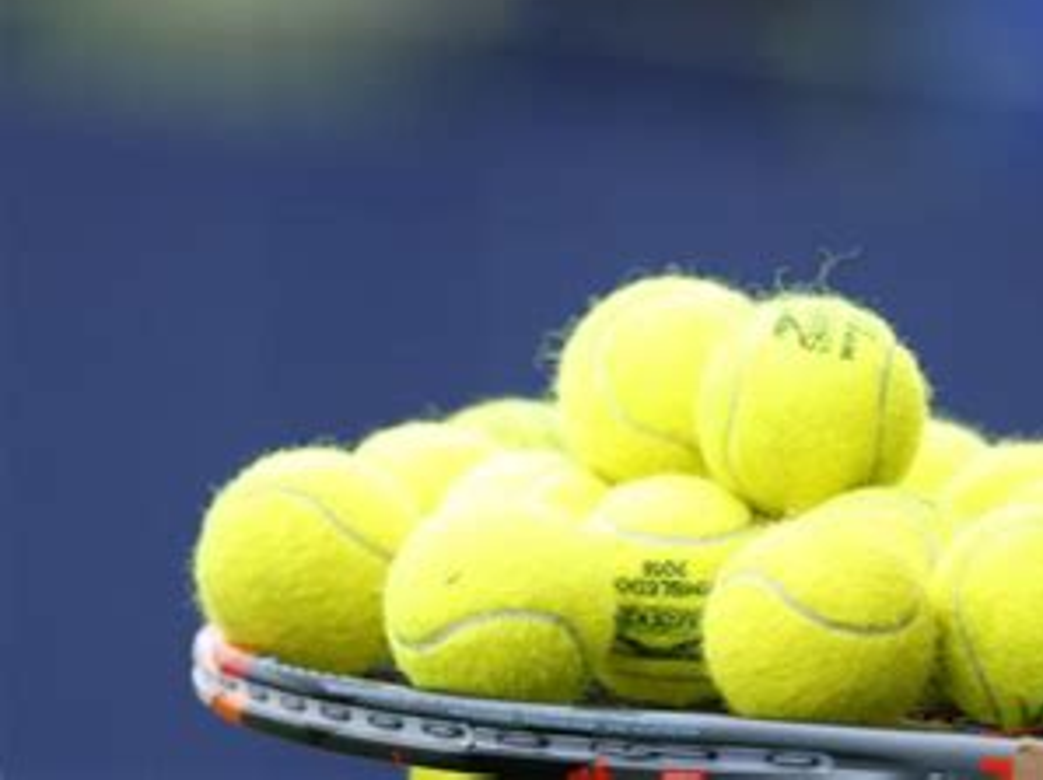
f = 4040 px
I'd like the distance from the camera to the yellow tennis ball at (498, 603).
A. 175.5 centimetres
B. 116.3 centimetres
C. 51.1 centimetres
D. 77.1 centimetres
B
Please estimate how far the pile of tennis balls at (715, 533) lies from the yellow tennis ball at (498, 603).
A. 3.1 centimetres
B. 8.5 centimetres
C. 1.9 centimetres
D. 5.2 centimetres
B
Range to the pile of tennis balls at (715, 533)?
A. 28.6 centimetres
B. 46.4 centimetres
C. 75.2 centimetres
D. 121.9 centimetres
D
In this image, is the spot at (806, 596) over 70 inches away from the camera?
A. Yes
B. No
B
